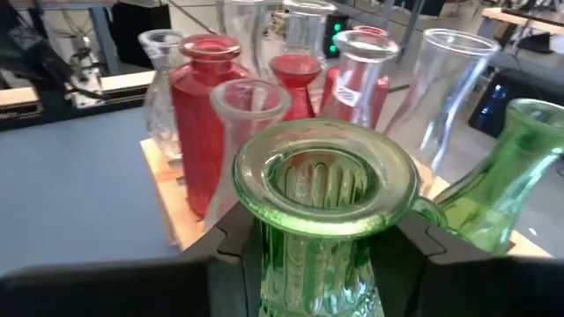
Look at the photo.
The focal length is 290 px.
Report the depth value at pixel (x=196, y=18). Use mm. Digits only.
4146
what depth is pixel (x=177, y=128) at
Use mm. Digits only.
186
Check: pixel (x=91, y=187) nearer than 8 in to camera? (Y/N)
N
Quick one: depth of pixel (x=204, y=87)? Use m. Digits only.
0.160
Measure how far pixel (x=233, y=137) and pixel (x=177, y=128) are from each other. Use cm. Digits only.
7.1
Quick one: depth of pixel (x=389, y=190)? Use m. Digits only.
0.078
